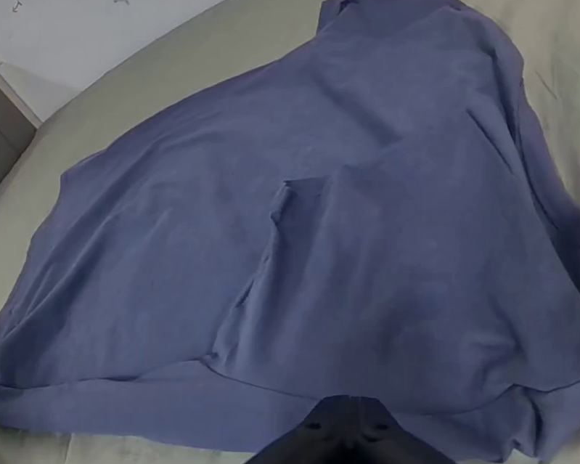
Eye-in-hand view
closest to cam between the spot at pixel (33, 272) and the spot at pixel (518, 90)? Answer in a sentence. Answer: The spot at pixel (518, 90) sits closer.
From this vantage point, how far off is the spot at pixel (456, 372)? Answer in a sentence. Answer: The camera is 16.7 cm from the spot at pixel (456, 372).
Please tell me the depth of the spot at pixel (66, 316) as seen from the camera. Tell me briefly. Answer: Roughly 36.8 cm from the viewpoint.
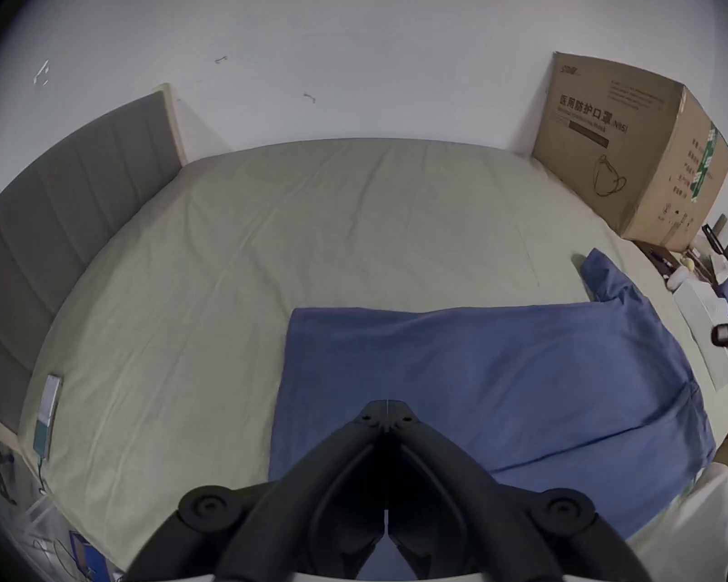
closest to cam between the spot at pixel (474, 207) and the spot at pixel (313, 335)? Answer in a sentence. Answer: The spot at pixel (313, 335) sits closer.
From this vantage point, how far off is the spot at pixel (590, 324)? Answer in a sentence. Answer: The camera is 28.3 cm from the spot at pixel (590, 324).
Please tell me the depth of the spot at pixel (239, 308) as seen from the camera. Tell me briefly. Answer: Roughly 32.7 cm from the viewpoint.
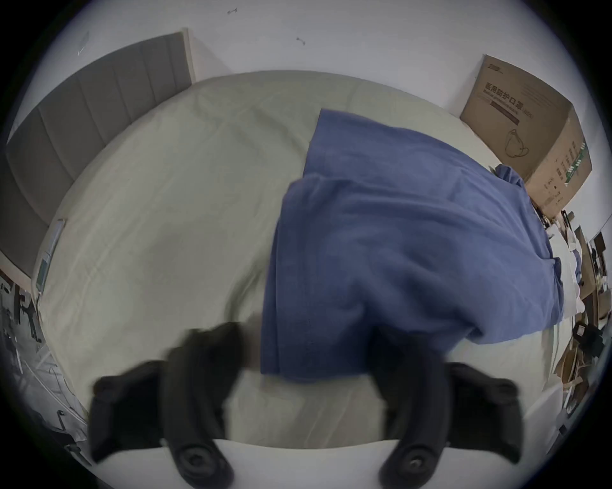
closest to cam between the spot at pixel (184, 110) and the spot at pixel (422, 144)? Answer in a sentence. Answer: The spot at pixel (422, 144) sits closer.
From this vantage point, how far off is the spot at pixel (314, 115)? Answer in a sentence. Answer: The camera is 26.0 cm from the spot at pixel (314, 115).
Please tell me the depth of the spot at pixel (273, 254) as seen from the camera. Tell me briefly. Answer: Roughly 13.0 cm from the viewpoint.
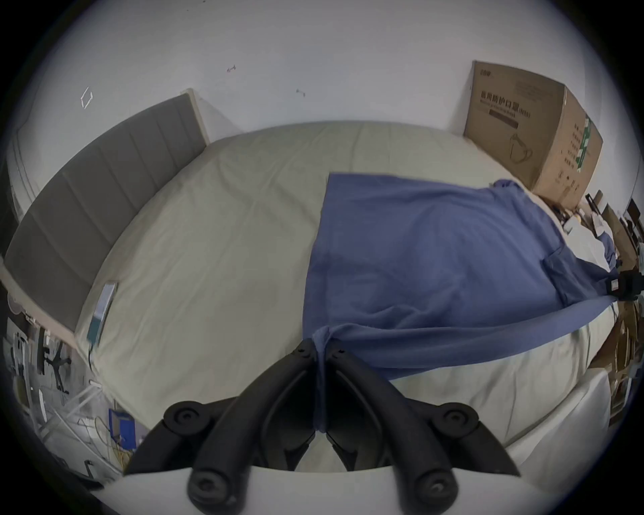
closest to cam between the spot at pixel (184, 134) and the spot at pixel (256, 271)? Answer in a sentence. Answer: The spot at pixel (256, 271) sits closer.
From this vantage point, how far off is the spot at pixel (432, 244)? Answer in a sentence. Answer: The camera is 25.4 cm from the spot at pixel (432, 244).
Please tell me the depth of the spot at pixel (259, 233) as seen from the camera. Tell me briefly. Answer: Roughly 32.1 cm from the viewpoint.
